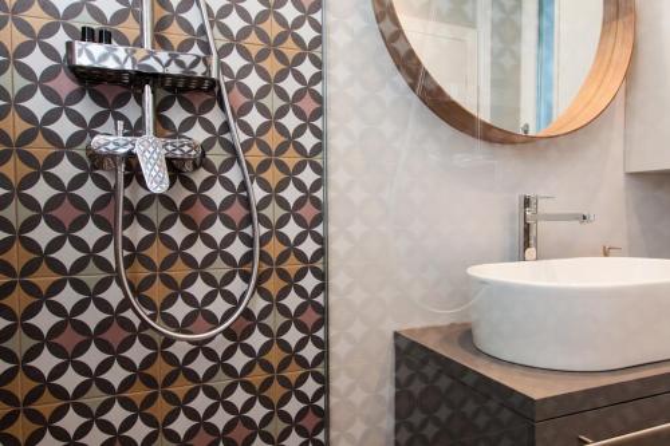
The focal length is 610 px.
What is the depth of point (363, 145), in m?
1.56
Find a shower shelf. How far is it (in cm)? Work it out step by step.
Pixel: (140, 66)
Endpoints: (67, 58), (215, 79)
Apparent size = sqrt((215 - 67)^2 + (79 - 58)^2) = 149 px
True size ≈ 31.0 cm
Distance from the camera = focal length * true size / apparent size = 610 * 31.0 / 149 = 126.9 cm
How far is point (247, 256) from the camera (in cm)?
145.1
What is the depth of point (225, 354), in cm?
143.0
